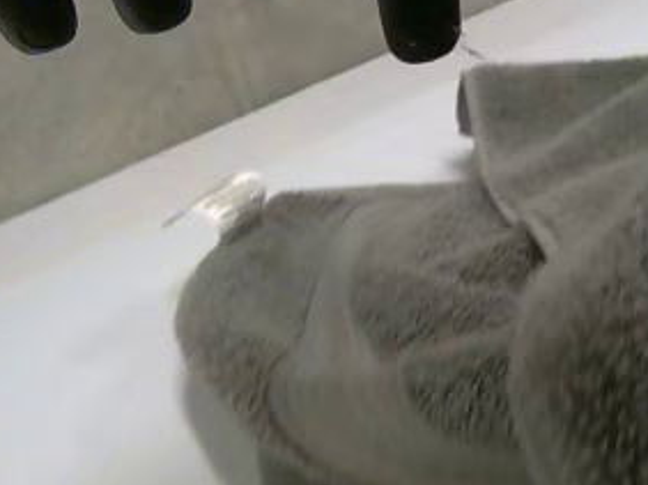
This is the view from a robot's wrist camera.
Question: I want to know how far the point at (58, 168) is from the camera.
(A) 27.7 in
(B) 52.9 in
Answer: A

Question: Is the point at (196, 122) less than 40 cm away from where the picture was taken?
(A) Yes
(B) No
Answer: B

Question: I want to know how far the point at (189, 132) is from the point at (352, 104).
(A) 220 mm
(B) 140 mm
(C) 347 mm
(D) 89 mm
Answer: B

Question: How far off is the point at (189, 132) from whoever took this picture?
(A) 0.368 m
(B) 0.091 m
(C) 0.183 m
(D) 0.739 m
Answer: D

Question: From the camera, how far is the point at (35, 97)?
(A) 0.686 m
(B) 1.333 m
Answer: A

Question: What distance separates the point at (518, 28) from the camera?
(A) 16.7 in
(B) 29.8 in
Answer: B

